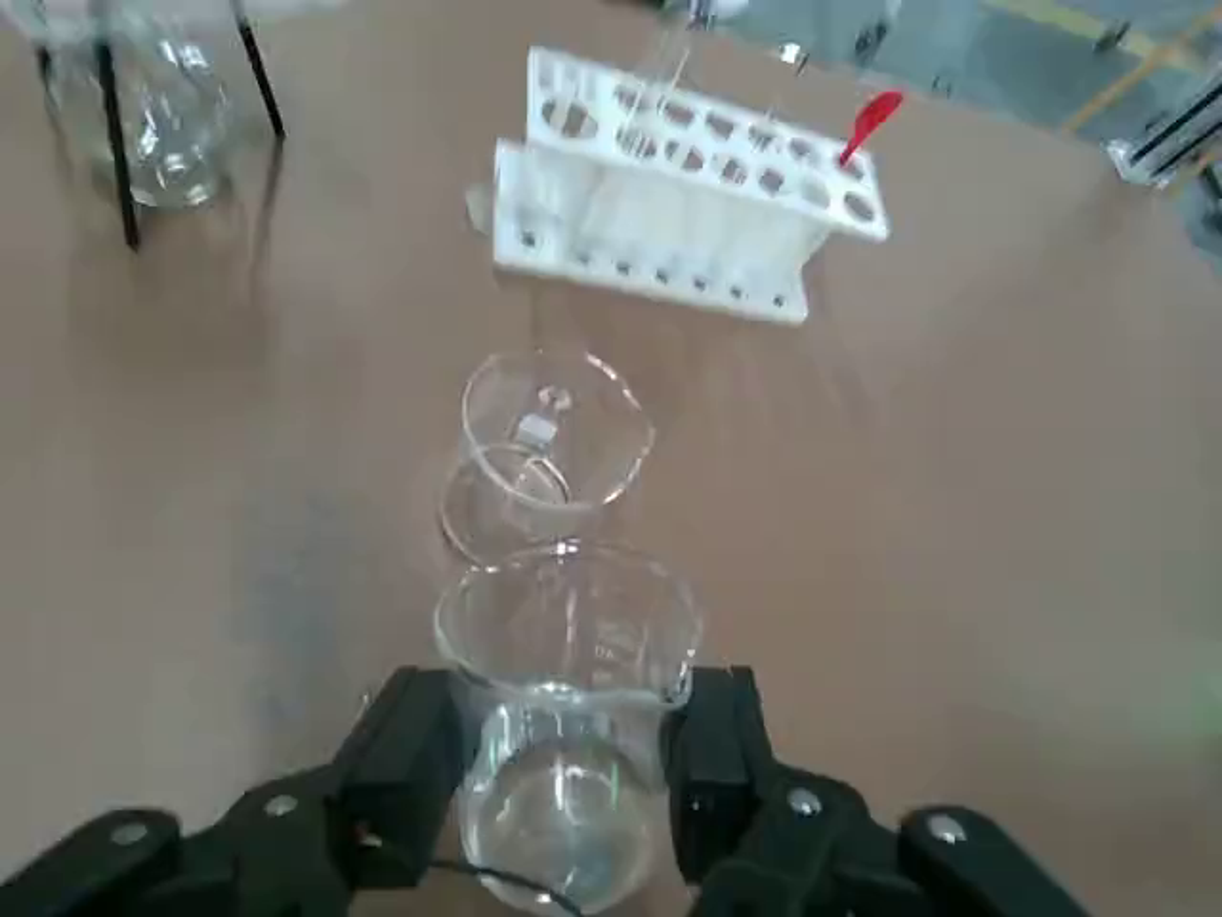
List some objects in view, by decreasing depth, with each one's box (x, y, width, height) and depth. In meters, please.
1. red plastic dropper: [838, 90, 65, 76]; 0.425 m
2. white test tube rack: [493, 48, 397, 277]; 0.421 m
3. black metal tripod stand: [36, 0, 250, 250]; 0.293 m

